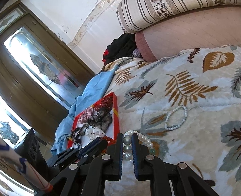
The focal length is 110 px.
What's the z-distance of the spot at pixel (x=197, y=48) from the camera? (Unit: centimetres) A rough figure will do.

35 cm

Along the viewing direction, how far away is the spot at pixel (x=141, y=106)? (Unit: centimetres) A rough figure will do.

33 cm

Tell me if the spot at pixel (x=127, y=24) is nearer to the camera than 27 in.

yes

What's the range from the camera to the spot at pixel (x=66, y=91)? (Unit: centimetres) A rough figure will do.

115 cm

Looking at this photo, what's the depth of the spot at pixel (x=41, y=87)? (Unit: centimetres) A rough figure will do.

94 cm

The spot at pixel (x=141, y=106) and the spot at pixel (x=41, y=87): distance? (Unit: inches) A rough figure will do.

44 in

